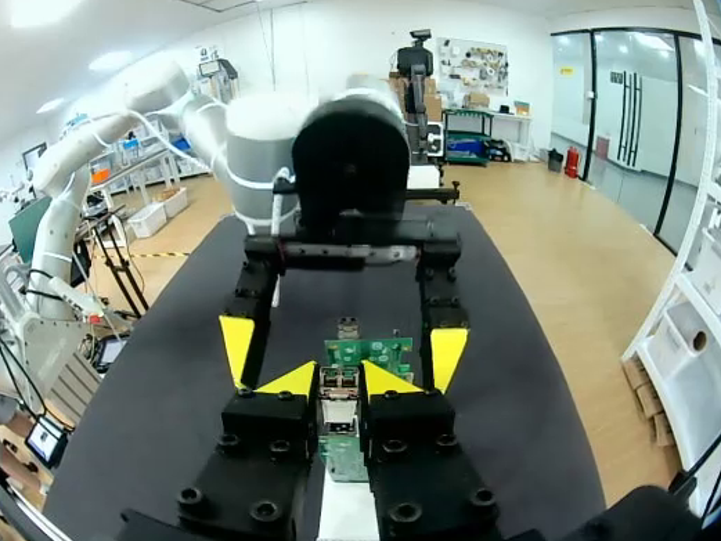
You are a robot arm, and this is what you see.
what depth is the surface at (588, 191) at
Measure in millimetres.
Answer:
2759 mm
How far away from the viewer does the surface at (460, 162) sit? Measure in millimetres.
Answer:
3401 mm
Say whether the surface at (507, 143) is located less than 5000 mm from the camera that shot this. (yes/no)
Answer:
yes
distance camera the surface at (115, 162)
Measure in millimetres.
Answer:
3233 mm
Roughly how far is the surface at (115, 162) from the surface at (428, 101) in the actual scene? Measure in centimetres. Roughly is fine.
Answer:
476 cm
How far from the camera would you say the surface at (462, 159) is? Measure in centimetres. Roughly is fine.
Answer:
335 cm
